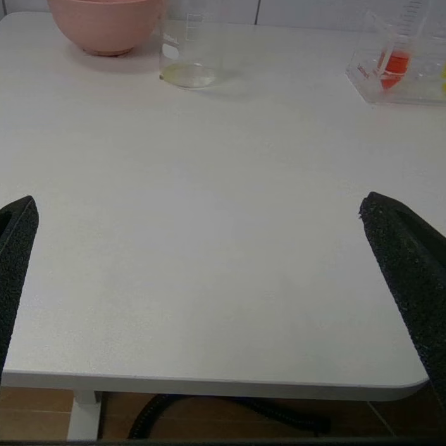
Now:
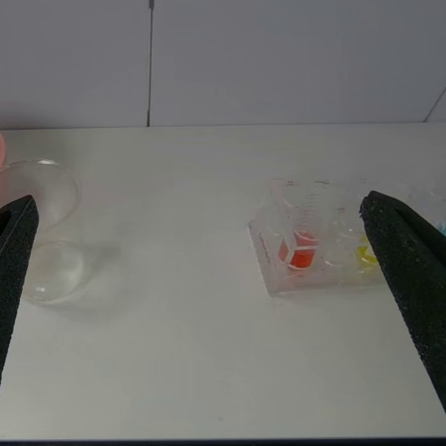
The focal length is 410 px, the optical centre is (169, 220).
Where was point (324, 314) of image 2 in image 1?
[414, 116]
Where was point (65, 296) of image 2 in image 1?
[202, 89]
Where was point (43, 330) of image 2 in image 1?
[187, 101]
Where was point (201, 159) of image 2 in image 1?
[301, 35]
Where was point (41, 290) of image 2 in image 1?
[184, 81]
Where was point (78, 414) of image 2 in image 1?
[222, 138]
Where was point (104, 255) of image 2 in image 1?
[229, 74]
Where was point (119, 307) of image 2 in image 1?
[245, 97]
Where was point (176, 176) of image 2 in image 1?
[282, 42]
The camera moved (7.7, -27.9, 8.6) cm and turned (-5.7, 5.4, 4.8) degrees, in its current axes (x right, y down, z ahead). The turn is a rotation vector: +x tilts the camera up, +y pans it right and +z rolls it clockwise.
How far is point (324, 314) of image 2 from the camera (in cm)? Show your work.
Match in image 1: (414, 116)
Lens distortion: small
Corrected for the turn = (414, 116) rotated by (5.7, -5.4, -4.8) degrees = (360, 59)
Disparity in y = 59 - 314 = -255 px
Pixels from centre = 59 - 220 = -161 px
Depth = (focal length · move down - pixels from centre · move ahead) / disparity = (410 · (-27.9) - (-161) · 8.6) / (-255) = (-11439 - (-1384.6)) / (-255) = -10054.4 / (-255) = 39.4 cm
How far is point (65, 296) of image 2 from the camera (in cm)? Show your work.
Match in image 1: (202, 89)
Lens distortion: small
Corrected for the turn = (202, 89) rotated by (5.7, -5.4, -4.8) degrees = (151, 42)
Disparity in y = 42 - 296 = -254 px
Pixels from centre = 42 - 220 = -178 px
Depth = (focal length · move down - pixels from centre · move ahead) / disparity = (410 · (-27.9) - (-178) · 8.6) / (-254) = (-11439 - (-1530.8)) / (-254) = -9908.2 / (-254) = 39.0 cm
